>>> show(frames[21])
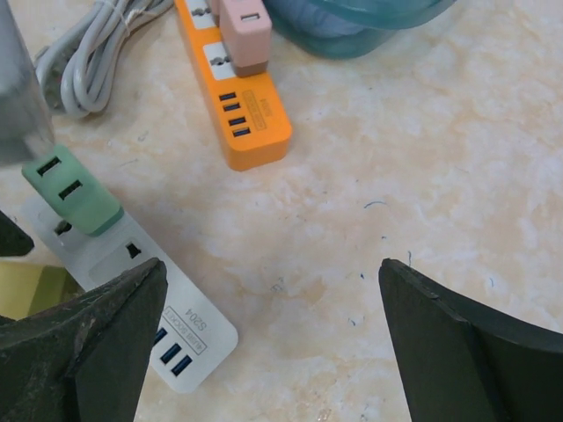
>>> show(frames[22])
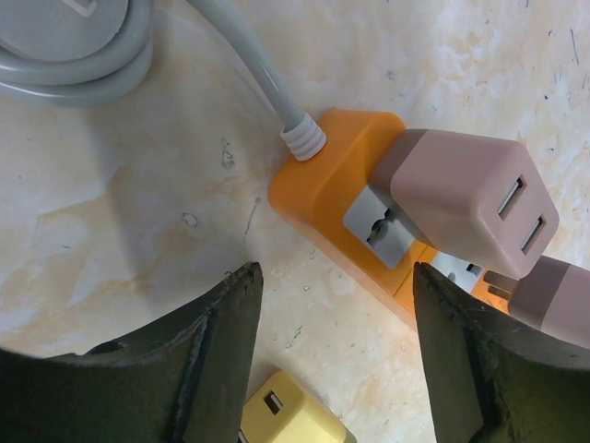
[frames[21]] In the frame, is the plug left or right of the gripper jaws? Left.
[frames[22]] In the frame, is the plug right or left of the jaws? Right.
